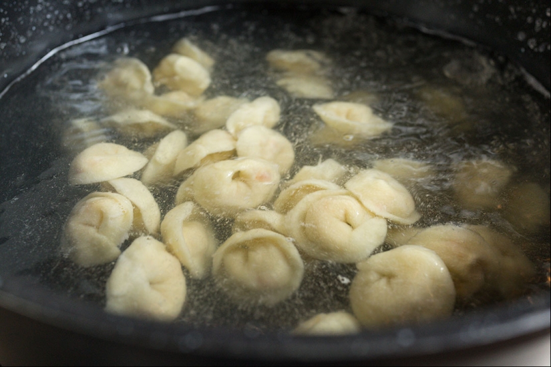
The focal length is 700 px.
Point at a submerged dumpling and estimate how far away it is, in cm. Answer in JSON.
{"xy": [402, 288], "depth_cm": 23.4}
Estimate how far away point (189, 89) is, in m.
0.344
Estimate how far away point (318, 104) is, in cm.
33.1
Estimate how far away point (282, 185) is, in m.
0.282
